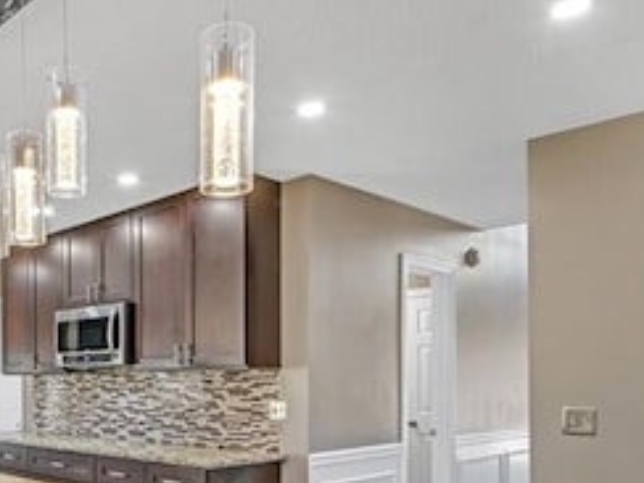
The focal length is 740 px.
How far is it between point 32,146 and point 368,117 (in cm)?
181

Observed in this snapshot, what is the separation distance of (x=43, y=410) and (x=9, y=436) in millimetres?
736

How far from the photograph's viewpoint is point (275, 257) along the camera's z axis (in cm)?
448

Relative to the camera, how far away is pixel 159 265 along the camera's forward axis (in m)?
4.62

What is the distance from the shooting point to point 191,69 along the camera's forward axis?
113 inches

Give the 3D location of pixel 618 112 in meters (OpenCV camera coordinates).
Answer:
(1.19, -0.51, 3.74)

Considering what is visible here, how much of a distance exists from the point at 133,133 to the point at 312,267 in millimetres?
1394

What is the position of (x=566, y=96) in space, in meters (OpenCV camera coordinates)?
(0.92, -0.56, 3.51)

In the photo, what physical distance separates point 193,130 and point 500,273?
365 centimetres

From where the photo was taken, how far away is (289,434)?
4238 mm

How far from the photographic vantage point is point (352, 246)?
4.76 meters

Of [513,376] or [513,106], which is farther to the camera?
[513,376]

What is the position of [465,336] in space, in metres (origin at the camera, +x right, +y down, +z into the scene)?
(1.00, 0.73, 5.95)

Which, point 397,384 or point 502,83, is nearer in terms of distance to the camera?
point 502,83

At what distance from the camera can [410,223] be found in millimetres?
5391

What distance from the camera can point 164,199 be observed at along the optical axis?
15.3 ft

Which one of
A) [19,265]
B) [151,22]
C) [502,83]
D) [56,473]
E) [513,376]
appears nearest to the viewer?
[151,22]

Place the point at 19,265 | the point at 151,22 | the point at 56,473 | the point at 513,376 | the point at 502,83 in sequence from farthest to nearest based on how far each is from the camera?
the point at 513,376 > the point at 19,265 > the point at 56,473 > the point at 502,83 > the point at 151,22

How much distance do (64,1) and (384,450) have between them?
3.48m

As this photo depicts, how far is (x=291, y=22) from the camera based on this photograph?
2598mm

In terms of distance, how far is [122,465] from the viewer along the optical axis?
157 inches

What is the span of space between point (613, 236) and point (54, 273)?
3.56m
